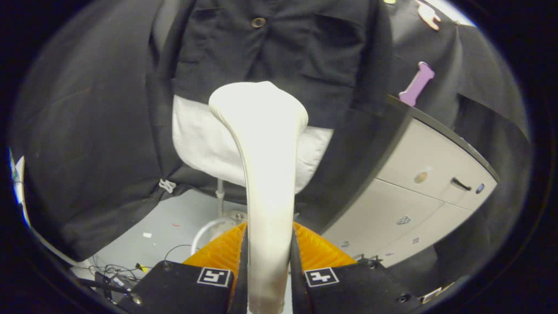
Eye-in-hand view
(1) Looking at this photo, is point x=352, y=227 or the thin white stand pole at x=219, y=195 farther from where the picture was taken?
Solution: the thin white stand pole at x=219, y=195
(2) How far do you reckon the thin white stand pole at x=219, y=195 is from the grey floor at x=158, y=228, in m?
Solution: 0.766 meters
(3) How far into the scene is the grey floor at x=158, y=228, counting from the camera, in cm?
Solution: 92.4 centimeters
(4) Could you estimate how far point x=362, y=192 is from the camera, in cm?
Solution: 34.2 centimeters
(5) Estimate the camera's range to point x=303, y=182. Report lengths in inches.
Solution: 13.5 inches
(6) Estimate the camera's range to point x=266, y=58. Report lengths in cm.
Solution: 24.9 centimeters
